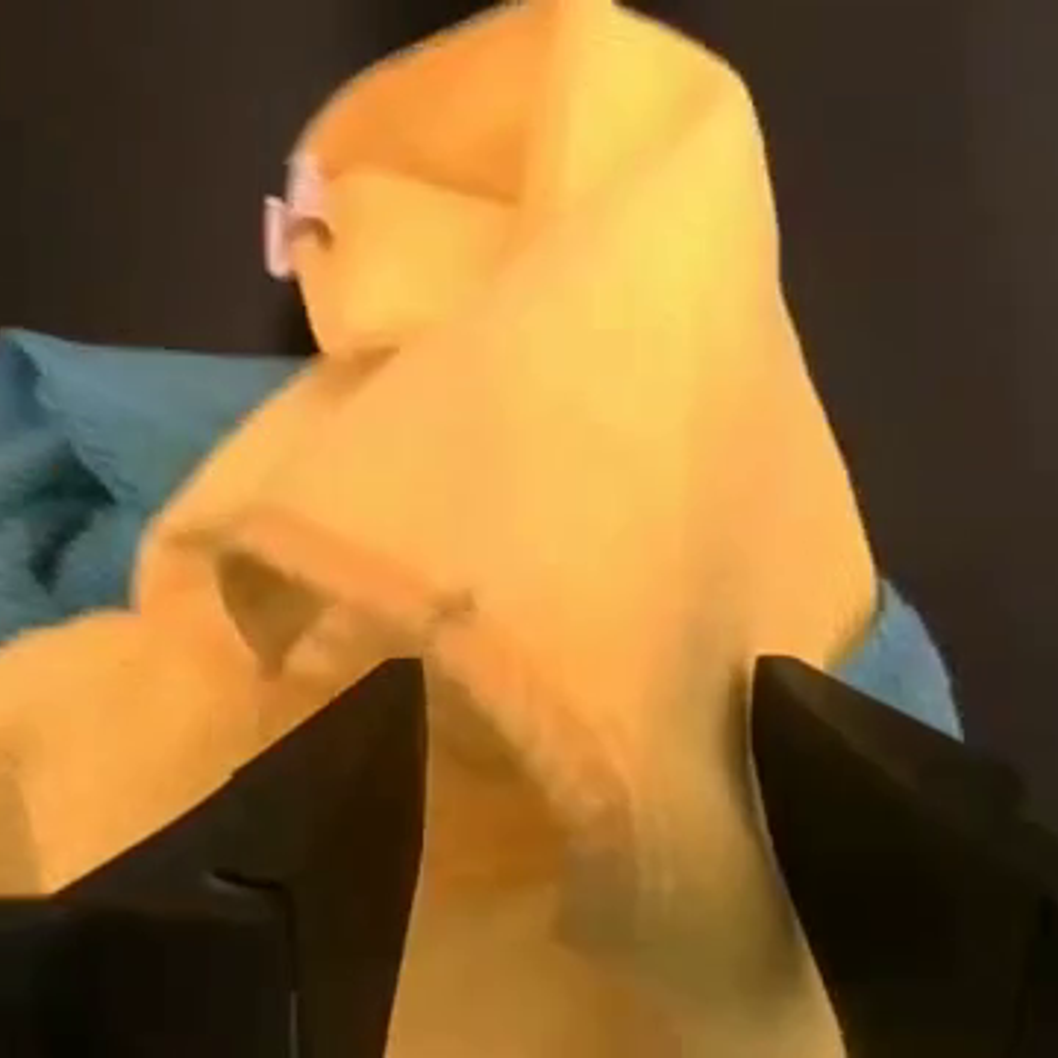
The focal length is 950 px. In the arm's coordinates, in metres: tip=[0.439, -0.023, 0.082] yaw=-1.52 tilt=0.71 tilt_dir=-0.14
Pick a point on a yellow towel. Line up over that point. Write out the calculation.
Yellow towel: pixel (530, 498)
Where the gripper would land: (589, 694)
Offset right in the picture ≈ -0.007 m
Offset up in the picture ≈ 0.023 m
Picture right, in the arm's axes = (cos(yaw), sin(yaw)) = (cos(-1.52), sin(-1.52)) = (0.051, -0.999)
Picture up, in the arm's axes = (-sin(yaw), cos(yaw)) = (0.999, 0.051)
Move = offset right × picture right + offset up × picture up = -0.007 × (0.051, -0.999) + 0.023 × (0.999, 0.051) = (0.023, 0.008) m
Target = tip + move = (0.439, -0.023) + (0.023, 0.008) = (0.462, -0.015) m
Length of the move = √(0.023² + 0.008²) = 0.024 m
Lined up to begin with (within 0.02 m)? 0.024 ≥ 0.02, so no
